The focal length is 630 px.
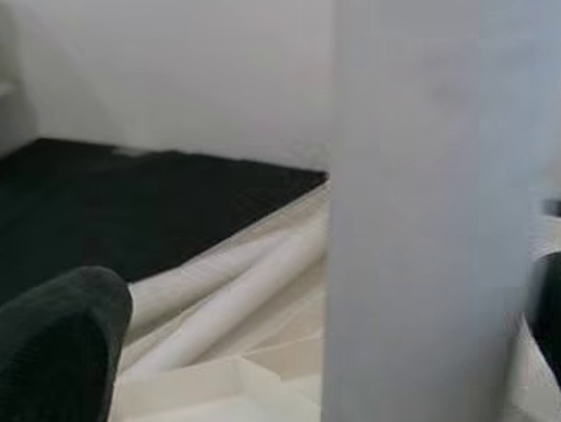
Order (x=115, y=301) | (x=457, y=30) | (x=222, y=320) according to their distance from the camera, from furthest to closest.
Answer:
(x=222, y=320)
(x=115, y=301)
(x=457, y=30)

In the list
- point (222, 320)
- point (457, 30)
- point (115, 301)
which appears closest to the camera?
point (457, 30)

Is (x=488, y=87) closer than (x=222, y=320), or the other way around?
(x=488, y=87)

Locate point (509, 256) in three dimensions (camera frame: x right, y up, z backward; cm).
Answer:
(3.0, -0.6, -8.4)

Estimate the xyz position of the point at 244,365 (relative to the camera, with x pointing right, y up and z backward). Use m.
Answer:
(-0.026, -0.109, -0.450)

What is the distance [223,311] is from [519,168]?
42.9cm

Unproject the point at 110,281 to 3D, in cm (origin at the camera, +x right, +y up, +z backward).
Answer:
(-2.5, -1.1, -9.5)

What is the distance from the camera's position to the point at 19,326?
0.075 metres

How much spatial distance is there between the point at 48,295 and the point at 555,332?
6.8 centimetres

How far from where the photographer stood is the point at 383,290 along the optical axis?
0.275ft

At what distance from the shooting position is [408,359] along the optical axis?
0.085 meters

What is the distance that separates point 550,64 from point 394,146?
21mm

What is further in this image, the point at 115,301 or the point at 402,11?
the point at 115,301

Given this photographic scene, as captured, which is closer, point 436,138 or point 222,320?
point 436,138

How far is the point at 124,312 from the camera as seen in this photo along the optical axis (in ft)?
0.318

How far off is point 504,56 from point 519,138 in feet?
0.036

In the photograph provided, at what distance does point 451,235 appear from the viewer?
0.080m

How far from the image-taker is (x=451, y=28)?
7.0 cm

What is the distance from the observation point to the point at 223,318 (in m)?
0.488

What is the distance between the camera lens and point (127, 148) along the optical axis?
3.005ft

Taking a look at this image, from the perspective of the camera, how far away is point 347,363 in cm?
9.0

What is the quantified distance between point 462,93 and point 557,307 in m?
0.034
